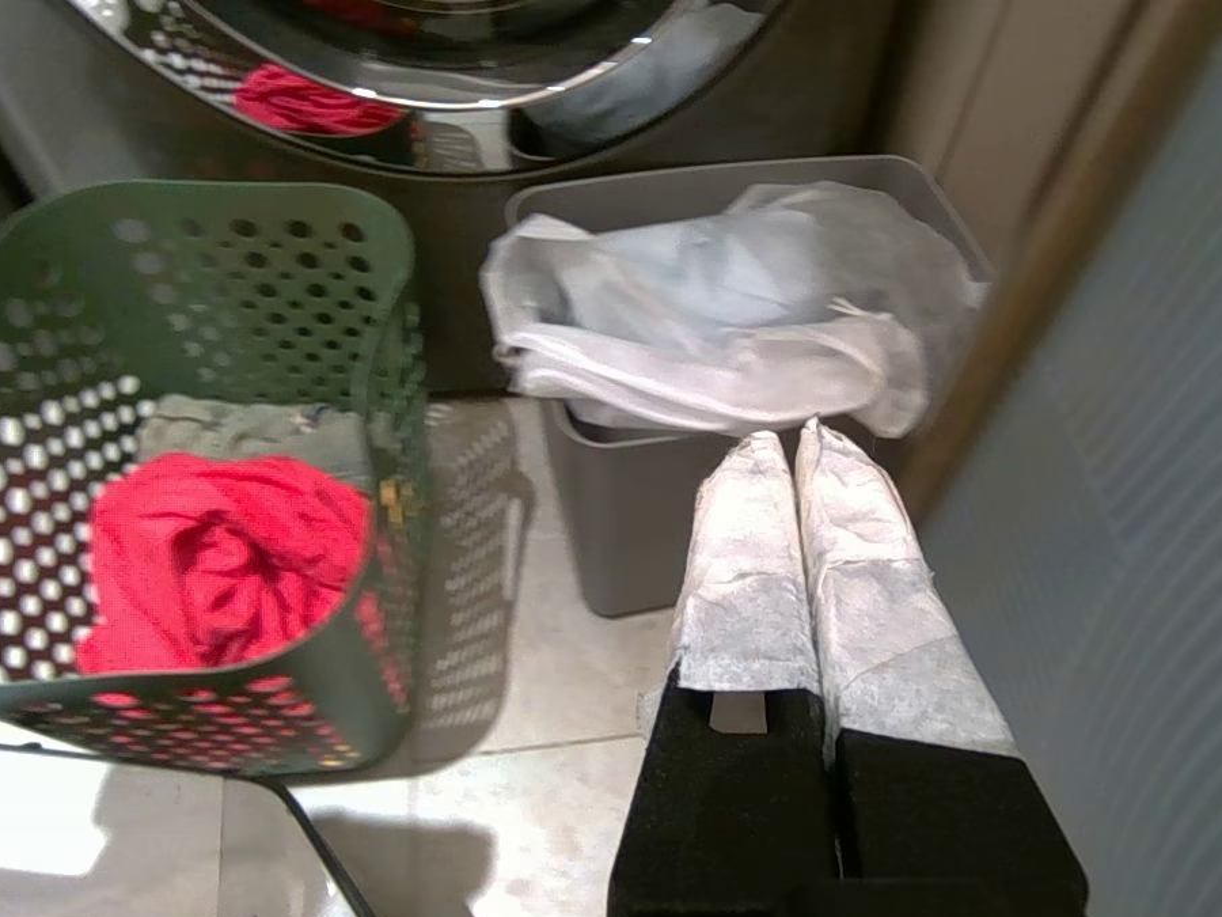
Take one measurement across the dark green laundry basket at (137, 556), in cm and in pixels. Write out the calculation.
Physical size ~ 40.1 cm
Opposite edges: (137, 182), (137, 760)
Size in pixels = 760 - 182 = 578 px
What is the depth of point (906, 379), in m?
0.56
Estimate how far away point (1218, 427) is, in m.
0.34
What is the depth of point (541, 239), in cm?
59.2
